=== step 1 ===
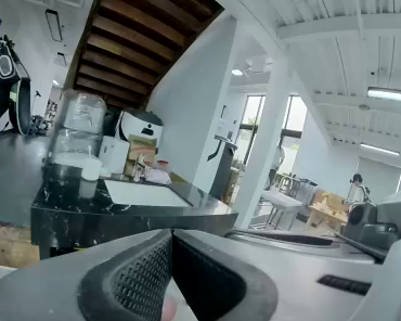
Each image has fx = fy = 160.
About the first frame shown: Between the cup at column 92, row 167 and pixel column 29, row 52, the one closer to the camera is the cup at column 92, row 167.
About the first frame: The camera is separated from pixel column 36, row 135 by 3.1 m.
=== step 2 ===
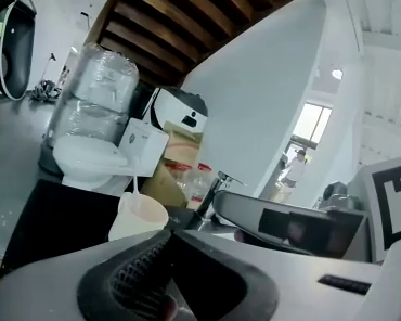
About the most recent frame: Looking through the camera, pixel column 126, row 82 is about 1.1 m away.
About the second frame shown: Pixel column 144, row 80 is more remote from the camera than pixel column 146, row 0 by 1.1 m.
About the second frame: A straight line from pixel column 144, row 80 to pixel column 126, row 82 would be 1.3 m long.
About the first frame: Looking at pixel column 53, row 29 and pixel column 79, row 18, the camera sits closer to pixel column 53, row 29.
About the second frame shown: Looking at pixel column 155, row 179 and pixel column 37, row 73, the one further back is pixel column 37, row 73.
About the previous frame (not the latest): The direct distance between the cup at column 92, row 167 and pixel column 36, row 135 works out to 4.6 m.
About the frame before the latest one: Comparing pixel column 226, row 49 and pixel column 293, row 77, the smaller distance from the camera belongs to pixel column 226, row 49.
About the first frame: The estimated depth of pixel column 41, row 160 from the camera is 1.9 m.
